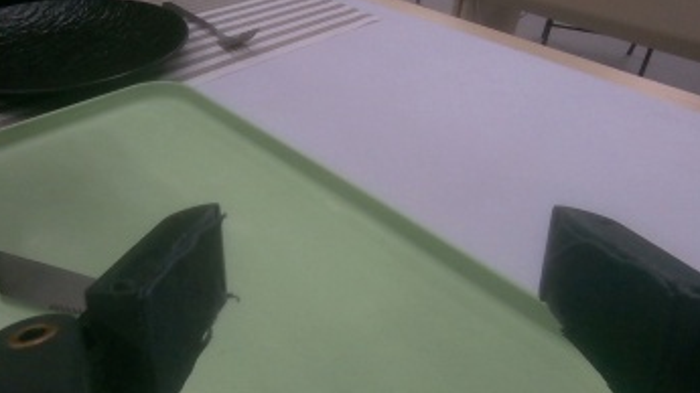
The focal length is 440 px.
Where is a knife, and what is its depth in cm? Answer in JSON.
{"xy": [47, 286], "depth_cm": 20.6}
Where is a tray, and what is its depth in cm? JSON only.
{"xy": [380, 345], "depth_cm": 19.6}
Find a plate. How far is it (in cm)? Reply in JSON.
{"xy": [51, 45], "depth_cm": 39.3}
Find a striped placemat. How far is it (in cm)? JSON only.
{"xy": [240, 1], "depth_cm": 52.6}
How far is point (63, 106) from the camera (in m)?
0.331
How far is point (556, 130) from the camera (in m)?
0.345
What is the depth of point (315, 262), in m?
0.230
